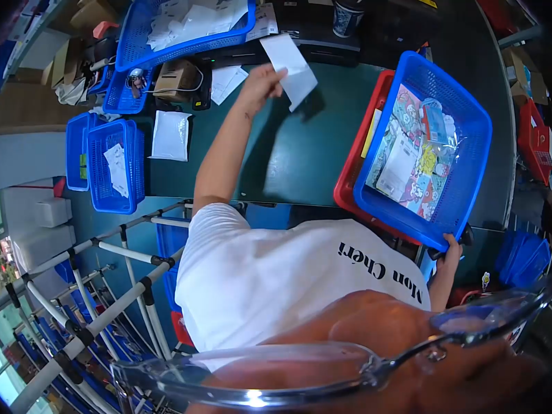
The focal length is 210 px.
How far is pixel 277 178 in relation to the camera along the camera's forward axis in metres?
0.70

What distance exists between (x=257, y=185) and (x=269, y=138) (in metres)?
0.16

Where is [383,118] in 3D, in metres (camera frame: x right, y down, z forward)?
(0.239, -0.196, 0.402)

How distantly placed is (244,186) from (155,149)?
0.38 meters

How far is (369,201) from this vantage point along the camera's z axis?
471 millimetres

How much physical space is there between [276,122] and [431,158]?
0.49 meters

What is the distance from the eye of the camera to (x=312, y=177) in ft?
2.27

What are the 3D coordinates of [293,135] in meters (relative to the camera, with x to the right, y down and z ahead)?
(0.055, -0.230, 0.664)

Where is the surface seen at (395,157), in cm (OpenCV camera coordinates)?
(29.9, -12.7, 46.7)

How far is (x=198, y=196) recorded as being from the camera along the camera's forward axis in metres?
0.41

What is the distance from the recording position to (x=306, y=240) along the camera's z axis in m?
0.27

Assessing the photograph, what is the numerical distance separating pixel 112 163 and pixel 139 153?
163 millimetres

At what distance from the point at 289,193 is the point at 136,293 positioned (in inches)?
21.85

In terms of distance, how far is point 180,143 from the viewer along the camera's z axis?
669 mm

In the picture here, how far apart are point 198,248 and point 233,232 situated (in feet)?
0.16

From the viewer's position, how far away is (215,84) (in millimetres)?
642

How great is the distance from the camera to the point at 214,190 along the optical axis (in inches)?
16.52

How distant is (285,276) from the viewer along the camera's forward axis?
21.5 cm
